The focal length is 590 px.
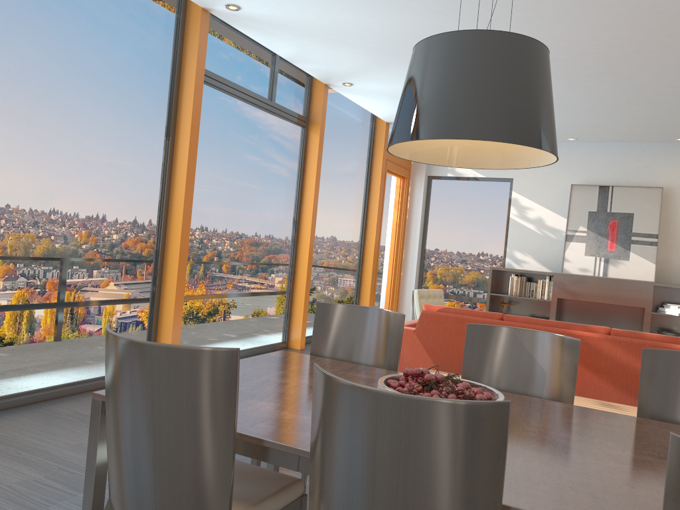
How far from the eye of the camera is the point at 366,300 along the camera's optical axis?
8.71 meters

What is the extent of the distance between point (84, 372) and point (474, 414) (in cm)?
393

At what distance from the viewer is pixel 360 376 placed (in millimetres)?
2521

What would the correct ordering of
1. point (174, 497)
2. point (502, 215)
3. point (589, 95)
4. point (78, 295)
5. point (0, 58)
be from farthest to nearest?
point (502, 215) > point (589, 95) > point (78, 295) > point (0, 58) > point (174, 497)

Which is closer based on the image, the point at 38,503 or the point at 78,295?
the point at 38,503

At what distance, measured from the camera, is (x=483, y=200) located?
31.2 feet

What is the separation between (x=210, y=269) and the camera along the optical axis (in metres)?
5.64

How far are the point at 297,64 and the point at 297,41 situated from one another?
0.71 meters

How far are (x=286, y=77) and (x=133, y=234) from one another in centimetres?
276

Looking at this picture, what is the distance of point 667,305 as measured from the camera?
776 centimetres

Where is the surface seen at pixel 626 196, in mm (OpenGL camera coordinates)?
(4082, 754, -8388)

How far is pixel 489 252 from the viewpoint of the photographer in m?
9.44

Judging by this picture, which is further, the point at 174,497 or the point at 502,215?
the point at 502,215

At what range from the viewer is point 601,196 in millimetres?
8529

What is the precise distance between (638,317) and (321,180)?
4.56 metres

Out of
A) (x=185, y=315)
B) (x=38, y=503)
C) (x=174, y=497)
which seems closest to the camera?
(x=174, y=497)

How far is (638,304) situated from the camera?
7.81 m

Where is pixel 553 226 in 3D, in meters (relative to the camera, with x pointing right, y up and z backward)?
(3.25, 0.35, -8.96)

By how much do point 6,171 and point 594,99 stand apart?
5828 mm

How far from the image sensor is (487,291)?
28.5 feet

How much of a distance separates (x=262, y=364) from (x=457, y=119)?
140 centimetres

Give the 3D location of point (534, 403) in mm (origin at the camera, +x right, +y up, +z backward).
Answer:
(768, -605, -2320)

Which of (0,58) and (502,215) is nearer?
(0,58)
